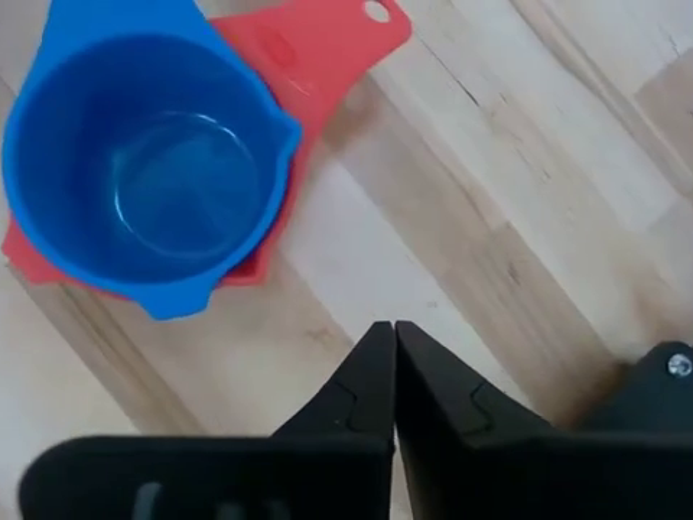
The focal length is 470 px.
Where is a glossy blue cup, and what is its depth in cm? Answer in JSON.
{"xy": [150, 143], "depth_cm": 17.8}
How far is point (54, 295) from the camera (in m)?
0.184
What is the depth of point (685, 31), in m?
0.226
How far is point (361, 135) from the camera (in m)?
0.203
